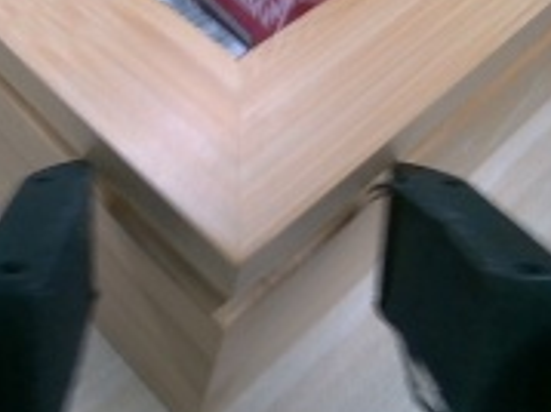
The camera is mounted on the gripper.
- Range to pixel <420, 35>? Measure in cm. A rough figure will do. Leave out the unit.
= 10
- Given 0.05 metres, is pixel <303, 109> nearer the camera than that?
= nope
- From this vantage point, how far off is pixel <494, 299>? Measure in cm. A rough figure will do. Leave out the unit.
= 7
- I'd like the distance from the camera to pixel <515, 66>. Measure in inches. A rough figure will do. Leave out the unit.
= 5
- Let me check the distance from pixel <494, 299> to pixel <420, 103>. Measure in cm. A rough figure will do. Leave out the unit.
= 3
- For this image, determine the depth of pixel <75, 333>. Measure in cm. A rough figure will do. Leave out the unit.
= 8
